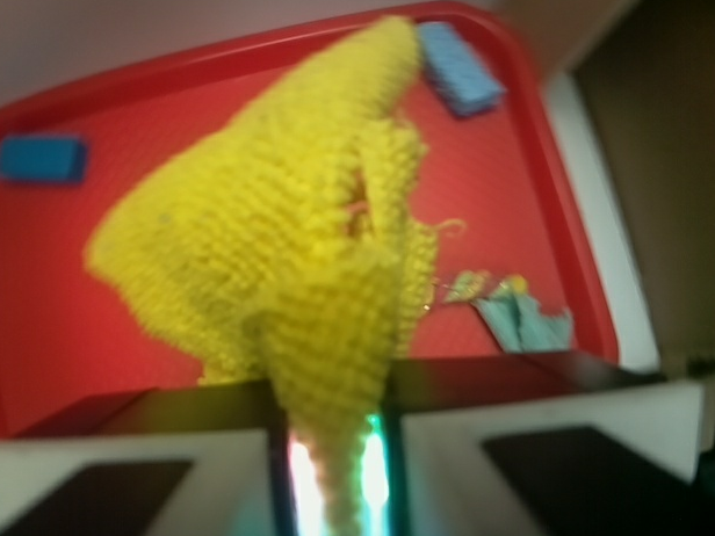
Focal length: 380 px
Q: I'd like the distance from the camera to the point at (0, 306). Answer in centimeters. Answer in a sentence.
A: The distance from the camera to the point at (0, 306) is 24.3 cm.
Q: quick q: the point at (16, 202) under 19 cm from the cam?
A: No.
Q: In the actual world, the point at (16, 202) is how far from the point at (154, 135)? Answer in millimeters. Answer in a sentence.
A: From the point at (16, 202) to the point at (154, 135) it is 117 mm.
